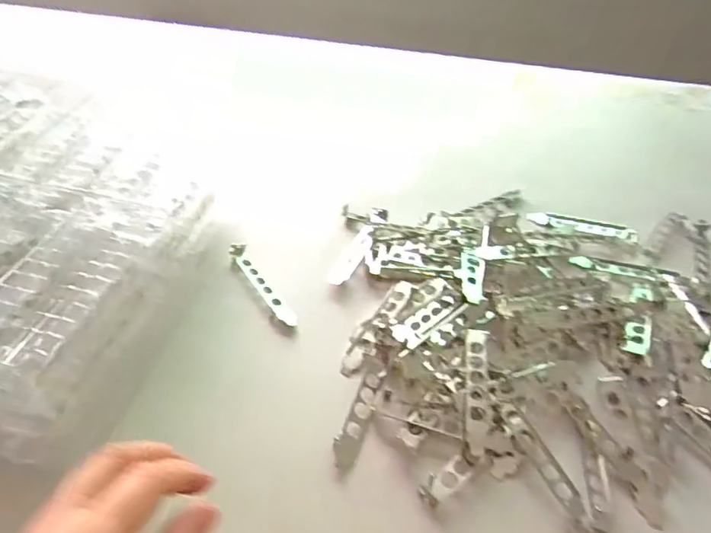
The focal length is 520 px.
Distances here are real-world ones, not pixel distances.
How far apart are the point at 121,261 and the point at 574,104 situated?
77.3 centimetres

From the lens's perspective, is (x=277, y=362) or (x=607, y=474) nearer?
(x=607, y=474)

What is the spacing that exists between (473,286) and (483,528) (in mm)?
222

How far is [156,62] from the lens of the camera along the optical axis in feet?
3.324

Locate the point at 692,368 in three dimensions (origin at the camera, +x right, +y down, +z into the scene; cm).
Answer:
(30.5, 9.2, 47.1)

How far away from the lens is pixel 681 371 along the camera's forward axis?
18.54 inches

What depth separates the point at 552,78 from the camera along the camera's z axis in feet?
2.967

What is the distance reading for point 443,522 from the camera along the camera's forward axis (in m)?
0.389

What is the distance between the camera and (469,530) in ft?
1.263

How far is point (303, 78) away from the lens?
1052 millimetres

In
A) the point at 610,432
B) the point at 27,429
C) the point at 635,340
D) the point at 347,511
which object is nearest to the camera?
the point at 27,429

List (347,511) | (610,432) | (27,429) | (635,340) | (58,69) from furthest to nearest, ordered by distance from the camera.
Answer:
(58,69) → (635,340) → (610,432) → (347,511) → (27,429)

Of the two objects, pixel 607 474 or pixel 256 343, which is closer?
pixel 607 474

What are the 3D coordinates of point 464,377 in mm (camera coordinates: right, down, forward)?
(96, 98, 458)

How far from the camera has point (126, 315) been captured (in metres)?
0.439

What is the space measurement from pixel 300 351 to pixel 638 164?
27.32 inches

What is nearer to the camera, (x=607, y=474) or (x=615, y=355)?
(x=607, y=474)

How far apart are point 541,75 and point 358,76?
0.343m

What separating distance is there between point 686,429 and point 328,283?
1.132 feet

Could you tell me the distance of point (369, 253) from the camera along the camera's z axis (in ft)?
1.876

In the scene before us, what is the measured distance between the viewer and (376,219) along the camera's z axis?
1.979 ft

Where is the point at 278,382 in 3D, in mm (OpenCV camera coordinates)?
(-70, 105, 472)

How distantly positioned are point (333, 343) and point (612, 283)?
299 mm
